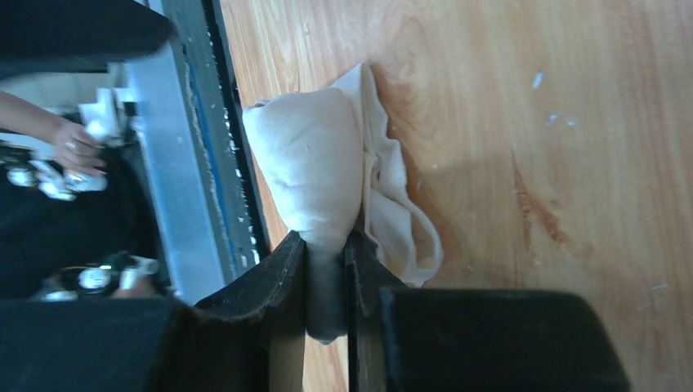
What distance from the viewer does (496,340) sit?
0.031 meters

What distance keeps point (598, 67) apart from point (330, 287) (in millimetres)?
82

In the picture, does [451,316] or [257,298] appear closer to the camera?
[451,316]

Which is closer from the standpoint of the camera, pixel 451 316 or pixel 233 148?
pixel 451 316

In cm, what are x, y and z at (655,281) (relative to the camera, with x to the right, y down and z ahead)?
(7.2, 2.0, 8.0)

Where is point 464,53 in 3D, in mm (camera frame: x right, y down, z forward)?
(38, -43, 108)

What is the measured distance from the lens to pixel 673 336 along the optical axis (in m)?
0.079

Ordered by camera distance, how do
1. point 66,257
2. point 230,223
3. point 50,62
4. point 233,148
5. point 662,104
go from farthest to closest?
point 66,257 > point 230,223 > point 233,148 > point 50,62 > point 662,104

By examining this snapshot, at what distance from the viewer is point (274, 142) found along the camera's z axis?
0.124 m

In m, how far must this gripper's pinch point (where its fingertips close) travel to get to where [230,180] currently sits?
0.194

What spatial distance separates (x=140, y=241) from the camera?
84.4 cm

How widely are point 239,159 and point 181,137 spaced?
0.180m

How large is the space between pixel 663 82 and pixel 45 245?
98.9 centimetres

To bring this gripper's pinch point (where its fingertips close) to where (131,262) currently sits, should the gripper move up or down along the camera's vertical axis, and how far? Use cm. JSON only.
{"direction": "down", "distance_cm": 14.5}

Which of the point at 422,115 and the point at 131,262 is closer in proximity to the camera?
the point at 422,115

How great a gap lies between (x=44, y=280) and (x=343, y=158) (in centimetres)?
90.7

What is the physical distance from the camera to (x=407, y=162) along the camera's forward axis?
0.446ft

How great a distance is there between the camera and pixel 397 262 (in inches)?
5.27

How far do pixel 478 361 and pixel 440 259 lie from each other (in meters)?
0.103

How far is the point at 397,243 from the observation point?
132mm

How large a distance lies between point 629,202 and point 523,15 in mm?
54

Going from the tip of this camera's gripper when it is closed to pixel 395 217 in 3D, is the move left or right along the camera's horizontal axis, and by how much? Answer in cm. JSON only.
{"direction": "right", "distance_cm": 2.6}

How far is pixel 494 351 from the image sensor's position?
30 mm

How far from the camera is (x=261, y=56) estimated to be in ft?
0.729

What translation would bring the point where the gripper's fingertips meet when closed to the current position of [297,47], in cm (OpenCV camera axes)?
(-1.8, -9.6, 3.6)

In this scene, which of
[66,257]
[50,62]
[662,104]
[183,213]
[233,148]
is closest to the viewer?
[662,104]

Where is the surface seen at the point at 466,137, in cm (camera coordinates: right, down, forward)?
(4.0, -1.8, 11.3)
